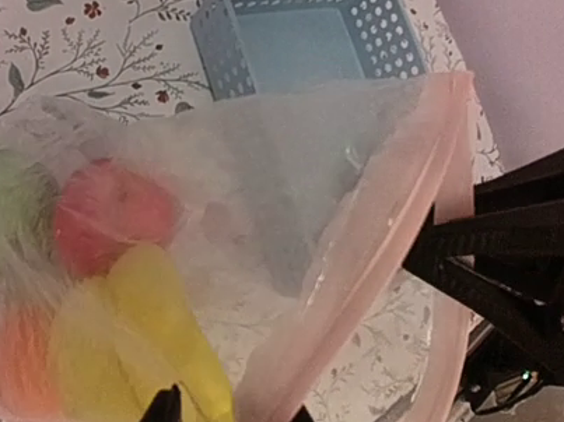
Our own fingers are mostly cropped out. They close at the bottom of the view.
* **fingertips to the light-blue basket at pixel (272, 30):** 421 mm.
